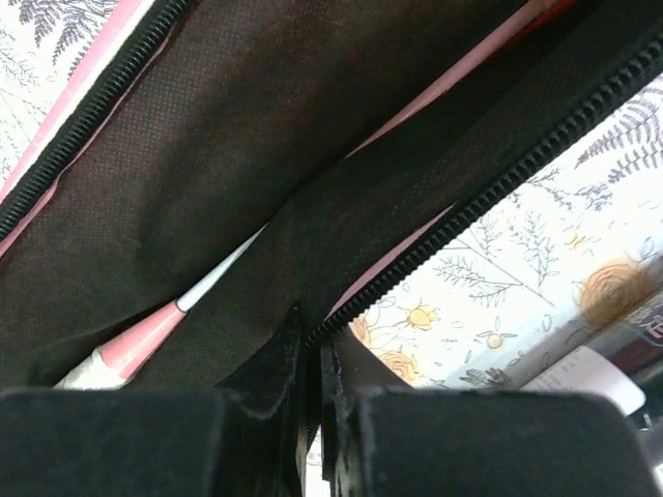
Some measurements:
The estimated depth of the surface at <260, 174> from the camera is 18.9 centimetres.
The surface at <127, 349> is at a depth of 21.1 centimetres.
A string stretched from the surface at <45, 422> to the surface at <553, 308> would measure 29.2 centimetres.
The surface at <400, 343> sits 27.7 centimetres from the camera.
